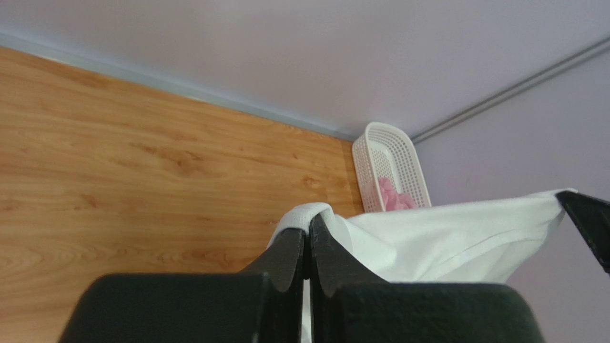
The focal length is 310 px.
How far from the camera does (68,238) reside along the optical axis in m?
0.449

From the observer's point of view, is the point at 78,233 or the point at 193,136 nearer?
the point at 78,233

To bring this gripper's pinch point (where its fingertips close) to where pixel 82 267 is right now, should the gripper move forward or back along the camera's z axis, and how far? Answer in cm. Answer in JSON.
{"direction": "forward", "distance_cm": 29.8}

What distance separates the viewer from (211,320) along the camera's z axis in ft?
0.099

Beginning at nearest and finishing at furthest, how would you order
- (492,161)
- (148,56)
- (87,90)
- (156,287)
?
(156,287)
(87,90)
(148,56)
(492,161)

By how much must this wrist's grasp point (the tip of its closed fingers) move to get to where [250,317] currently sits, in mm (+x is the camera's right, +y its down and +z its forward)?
(-5, -5, -119)

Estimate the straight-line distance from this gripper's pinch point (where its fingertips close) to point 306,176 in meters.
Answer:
0.639

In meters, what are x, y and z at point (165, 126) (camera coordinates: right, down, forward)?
(-0.281, -0.094, 0.602)

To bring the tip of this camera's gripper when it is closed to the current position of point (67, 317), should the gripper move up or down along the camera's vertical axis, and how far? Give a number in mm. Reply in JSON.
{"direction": "down", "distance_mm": 177}

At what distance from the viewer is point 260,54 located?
0.607 m

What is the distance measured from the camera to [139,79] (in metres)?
0.601

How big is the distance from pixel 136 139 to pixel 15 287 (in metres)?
0.272

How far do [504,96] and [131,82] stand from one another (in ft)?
3.017

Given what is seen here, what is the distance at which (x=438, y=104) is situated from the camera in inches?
34.53

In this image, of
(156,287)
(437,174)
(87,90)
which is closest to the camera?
(156,287)

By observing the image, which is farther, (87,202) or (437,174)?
(437,174)

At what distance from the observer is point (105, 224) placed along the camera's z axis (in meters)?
0.484

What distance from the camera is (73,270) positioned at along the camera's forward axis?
0.440 m

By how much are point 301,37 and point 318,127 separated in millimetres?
327

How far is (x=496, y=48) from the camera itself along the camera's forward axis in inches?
26.87

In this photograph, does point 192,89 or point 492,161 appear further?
point 492,161

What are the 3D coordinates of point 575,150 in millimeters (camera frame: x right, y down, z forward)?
(628, -57, 720)

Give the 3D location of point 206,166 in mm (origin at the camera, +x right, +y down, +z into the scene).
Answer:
(-209, -17, 627)

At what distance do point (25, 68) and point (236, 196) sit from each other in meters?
0.401

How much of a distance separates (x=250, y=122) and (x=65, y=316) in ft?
1.609

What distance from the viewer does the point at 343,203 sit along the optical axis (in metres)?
0.840

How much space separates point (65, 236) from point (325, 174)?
0.563 m
